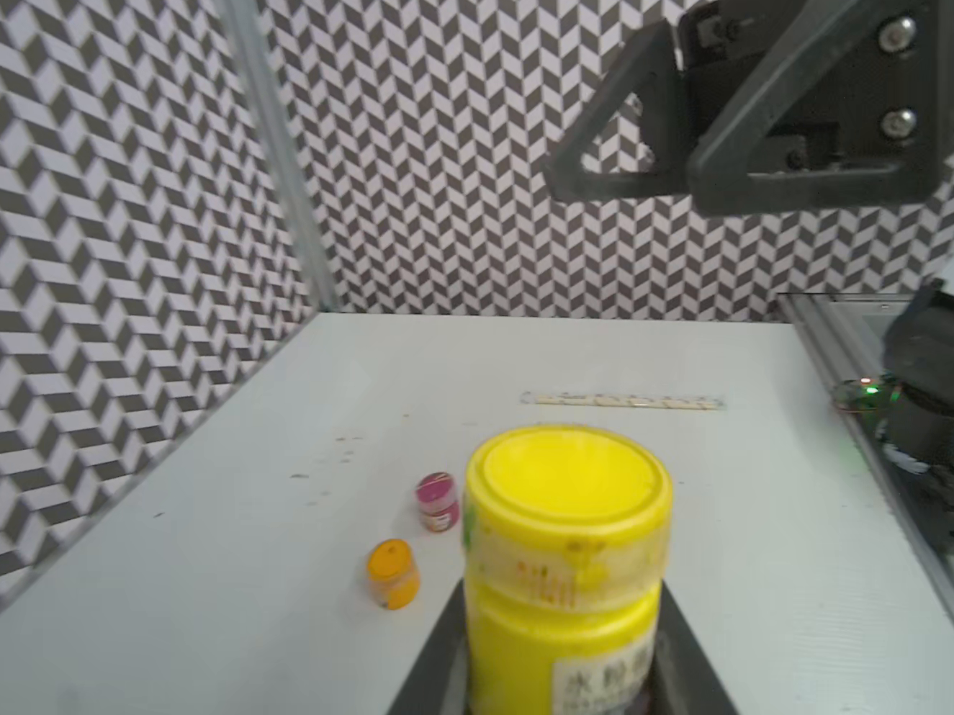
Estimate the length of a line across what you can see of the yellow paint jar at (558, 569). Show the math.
Physical size ≈ 3.1 cm
Edges: (465, 569), (663, 569)
Size in the image = 663 − 465 = 198 px
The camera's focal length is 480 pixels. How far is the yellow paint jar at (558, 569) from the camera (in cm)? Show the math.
Distance from the camera = focal length × physical size ÷ size in the image = 480 × 3.1 ÷ 198 = 7.5 cm
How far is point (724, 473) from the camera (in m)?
0.443
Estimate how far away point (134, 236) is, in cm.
49.4
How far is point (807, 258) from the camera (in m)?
0.666
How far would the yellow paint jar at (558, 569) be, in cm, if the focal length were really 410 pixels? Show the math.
Distance from the camera = focal length × physical size ÷ size in the image = 410 × 3.1 ÷ 198 = 6.4 cm
